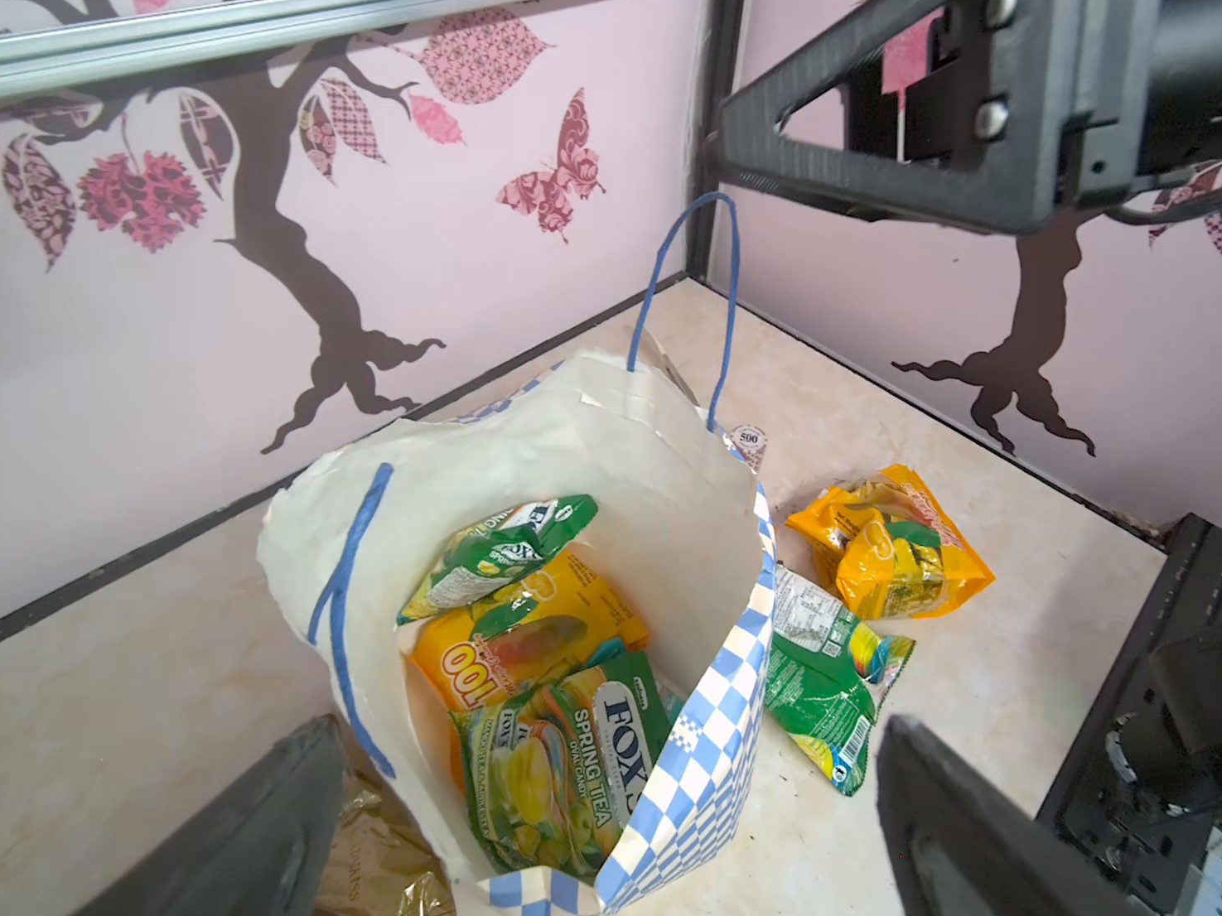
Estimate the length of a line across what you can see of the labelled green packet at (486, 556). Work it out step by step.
Actual size ~ 16.4 cm
Endpoints: (414, 592), (596, 503)
Size in the image = sqrt((596 - 414)**2 + (592 - 503)**2) = 203 px
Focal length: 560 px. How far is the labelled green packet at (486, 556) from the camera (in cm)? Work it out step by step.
Depth = focal length * actual size / size in the image = 560 * 16.4 / 203 = 45.2 cm
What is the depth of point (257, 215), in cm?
54.8
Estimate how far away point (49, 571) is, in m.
0.575
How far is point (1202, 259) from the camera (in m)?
0.536
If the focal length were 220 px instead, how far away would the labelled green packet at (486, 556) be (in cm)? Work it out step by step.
Depth = focal length * actual size / size in the image = 220 * 16.4 / 203 = 17.8 cm
